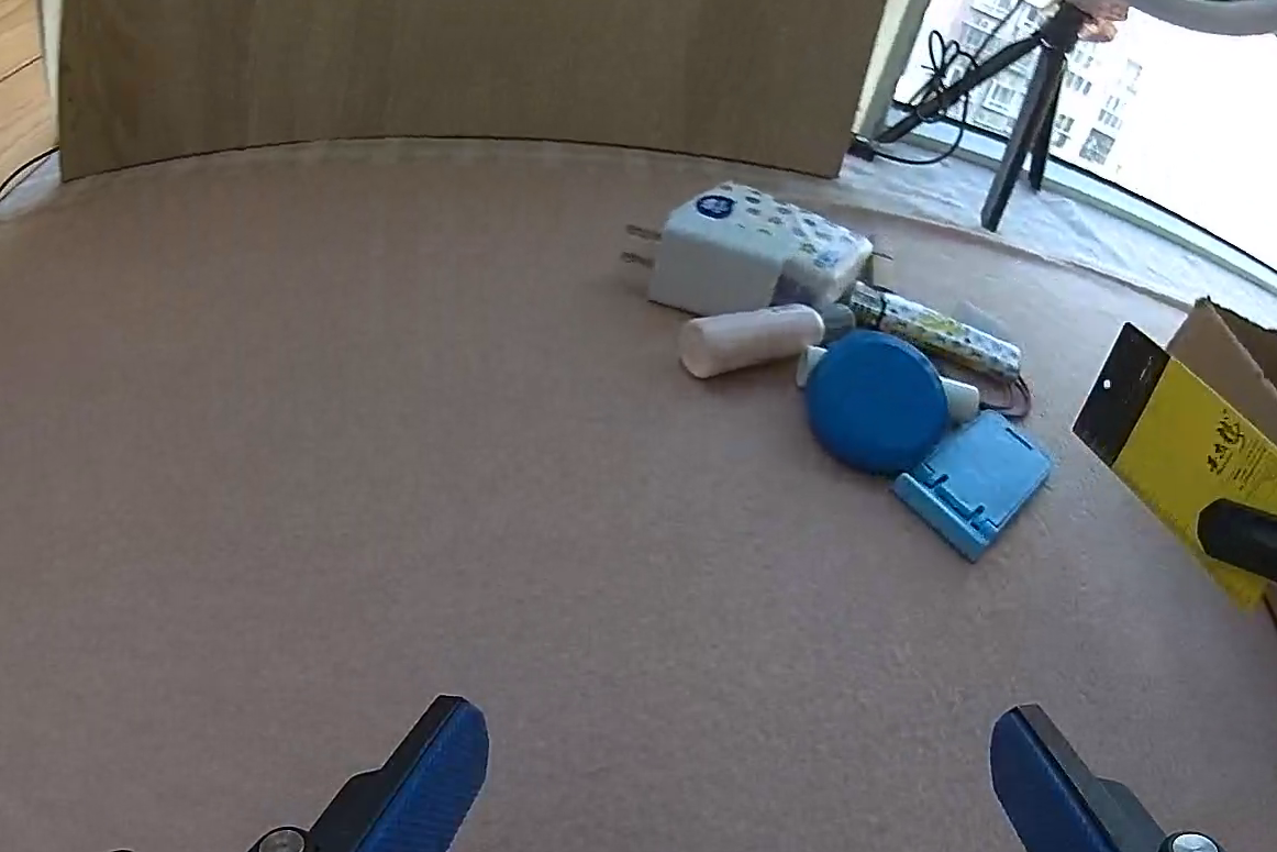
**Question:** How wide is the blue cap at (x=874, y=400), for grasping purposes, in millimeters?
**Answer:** 46 mm or so.

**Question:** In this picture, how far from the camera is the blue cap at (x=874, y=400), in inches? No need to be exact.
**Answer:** Roughly 8 in from the viewpoint.

